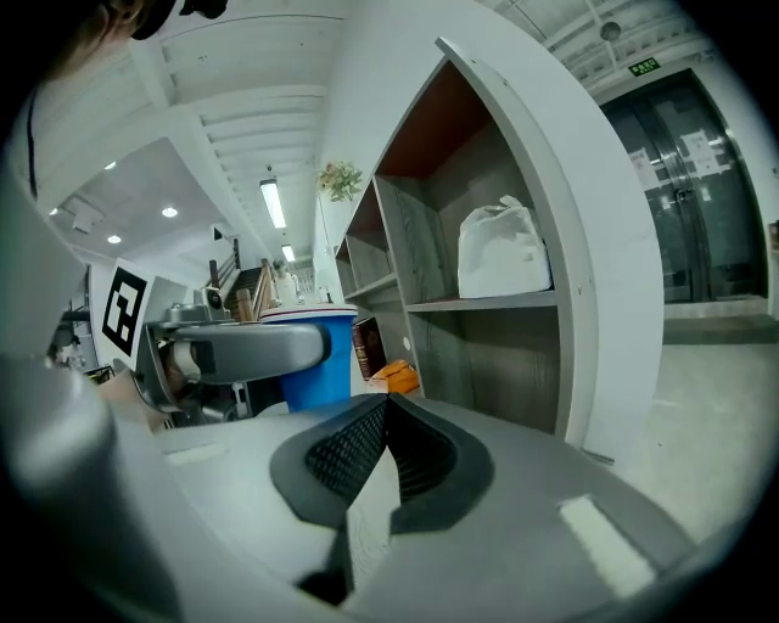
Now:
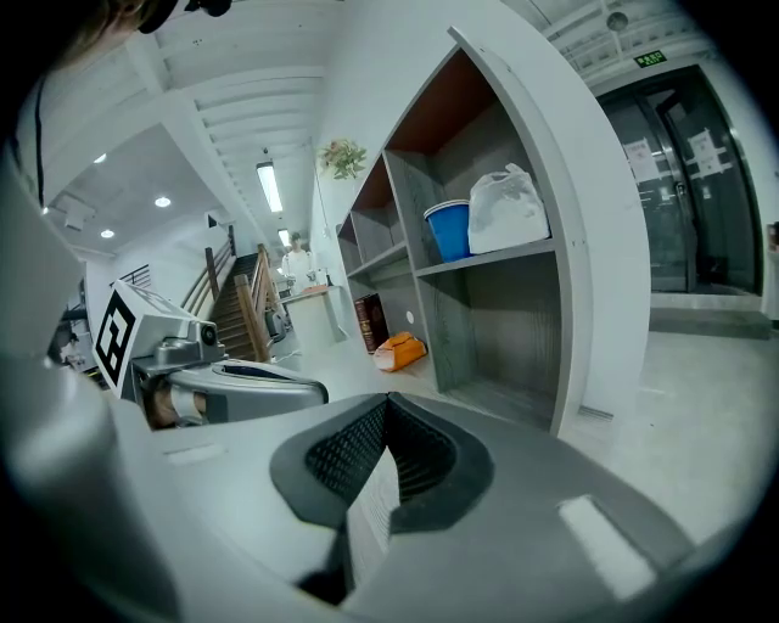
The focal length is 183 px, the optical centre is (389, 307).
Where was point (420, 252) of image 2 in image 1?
[411, 285]
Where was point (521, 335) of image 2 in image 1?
[519, 373]
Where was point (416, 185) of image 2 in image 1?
[408, 212]
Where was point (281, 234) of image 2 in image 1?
[285, 249]
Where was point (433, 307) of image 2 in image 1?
[426, 342]
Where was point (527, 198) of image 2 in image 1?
[525, 240]
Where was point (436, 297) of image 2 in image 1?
[428, 332]
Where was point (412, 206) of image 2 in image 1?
[403, 234]
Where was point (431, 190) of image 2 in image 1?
[424, 217]
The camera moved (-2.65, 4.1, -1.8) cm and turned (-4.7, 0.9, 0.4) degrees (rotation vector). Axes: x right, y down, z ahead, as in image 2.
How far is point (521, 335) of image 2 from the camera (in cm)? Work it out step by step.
Match in image 1: (519, 373)
Lens distortion: too large to triangulate
Depth by eye ≈ 31.6 cm
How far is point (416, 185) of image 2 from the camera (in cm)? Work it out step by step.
Match in image 1: (408, 212)
Lens distortion: too large to triangulate
Depth by eye ≈ 35.4 cm
